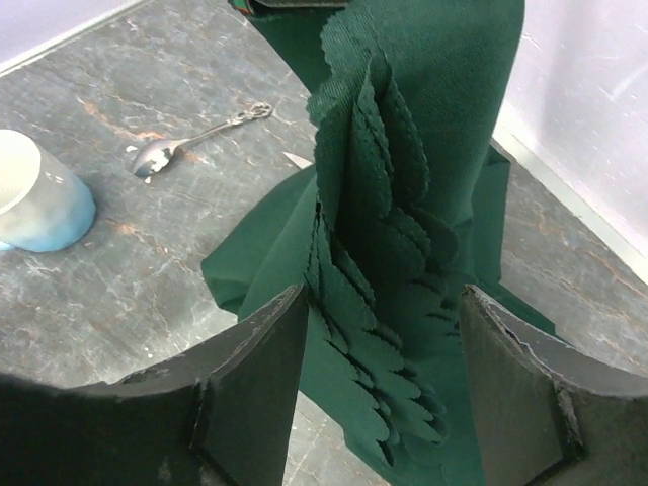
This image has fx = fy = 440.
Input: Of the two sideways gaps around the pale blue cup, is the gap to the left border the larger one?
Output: no
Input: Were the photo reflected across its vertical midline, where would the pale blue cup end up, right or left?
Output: right
